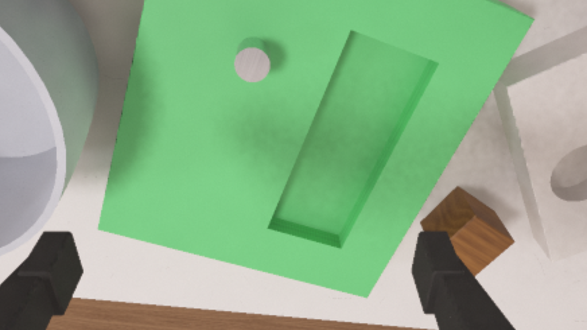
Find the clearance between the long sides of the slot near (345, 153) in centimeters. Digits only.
4

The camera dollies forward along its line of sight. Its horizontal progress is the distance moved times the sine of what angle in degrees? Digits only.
29

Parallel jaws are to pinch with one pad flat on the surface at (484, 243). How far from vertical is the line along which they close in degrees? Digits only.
0

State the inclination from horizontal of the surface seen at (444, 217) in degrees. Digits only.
90

